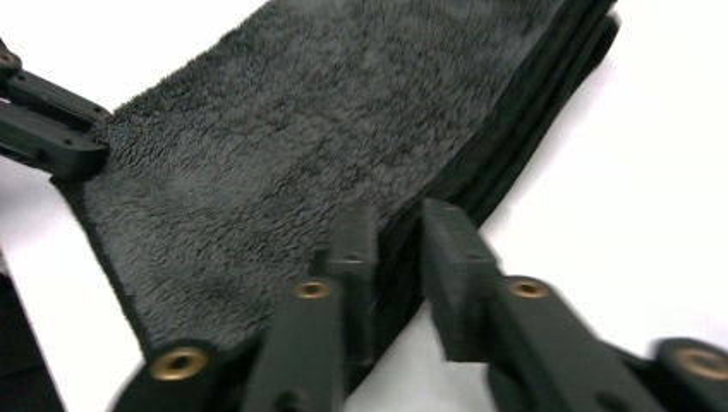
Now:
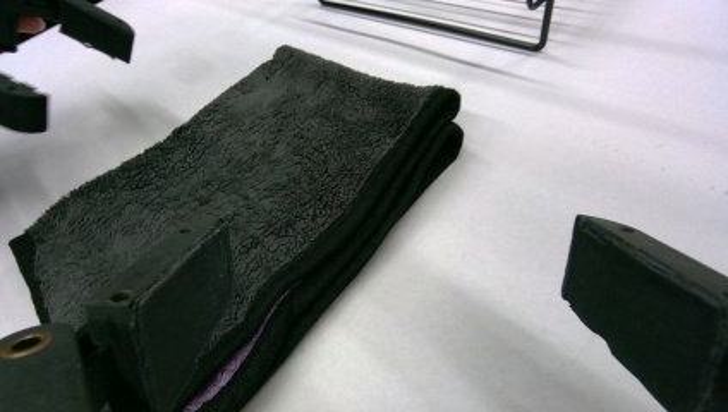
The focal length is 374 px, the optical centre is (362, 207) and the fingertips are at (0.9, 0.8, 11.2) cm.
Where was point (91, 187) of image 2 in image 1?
[131, 111]
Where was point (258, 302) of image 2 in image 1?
[385, 249]
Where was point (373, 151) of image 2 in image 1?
[501, 55]
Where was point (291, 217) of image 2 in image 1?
[404, 140]
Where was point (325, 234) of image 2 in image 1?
[457, 160]
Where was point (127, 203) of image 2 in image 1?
[182, 129]
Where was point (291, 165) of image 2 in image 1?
[391, 75]
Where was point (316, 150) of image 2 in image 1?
[422, 55]
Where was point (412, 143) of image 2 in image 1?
[567, 37]
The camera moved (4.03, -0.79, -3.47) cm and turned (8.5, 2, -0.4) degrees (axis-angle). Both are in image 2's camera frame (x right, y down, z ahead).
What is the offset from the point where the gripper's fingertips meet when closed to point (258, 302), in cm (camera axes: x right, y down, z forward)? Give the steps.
In image 1: (385, 249)
Lens distortion: small
With the camera's turn undone = (385, 249) rotated by (-8.5, -2, 0.4) degrees = (372, 307)
Disparity in x = 372 - 258 = 114 px
Pixels from centre = 372 - 362 = 10 px
Depth = (focal length * move right - pixels from centre * move ahead) / disparity = (374 * 4.03 - 10 * (-3.47)) / 114 = (1507.22 - (-34.7)) / 114 = 1541.92 / 114 = 13.5 cm
Right of the camera = (x - centre x) * depth / focal length = (258 - 362) * 13.5 / 374 = -3.8 cm
Down from the camera = (y - centre y) * depth / focal length = (302 - 207) * 13.5 / 374 = 3.4 cm
From the fingertips = (right, down, depth) - fingertips = (-3.8, 3.4, 13.5) - (0.9, 0.8, 11.2) = (-4.7, 2.6, 2.3) cm
Between the fingers? no
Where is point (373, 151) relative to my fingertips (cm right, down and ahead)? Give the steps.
In image 1: (501, 55)
Lens distortion: small
With the camera's turn undone = (501, 55) rotated by (-8.5, -2, 0.4) degrees = (481, 119)
Disparity in x = 481 - 373 = 108 px
Pixels from centre = 481 - 362 = 119 px
Depth = (focal length * move right - pixels from centre * move ahead) / disparity = (374 * 4.03 - 119 * (-3.47)) / 108 = (1507.22 - (-412.93)) / 108 = 1920.15 / 108 = 17.8 cm
Right of the camera = (x - centre x) * depth / focal length = (373 - 362) * 17.8 / 374 = 0.5 cm
Down from the camera = (y - centre y) * depth / focal length = (151 - 207) * 17.8 / 374 = -2.7 cm
From the fingertips = (right, down, depth) - fingertips = (0.5, -2.7, 17.8) - (0.9, 0.8, 11.2) = (-0.4, -3.5, 6.6) cm
Between the fingers? no
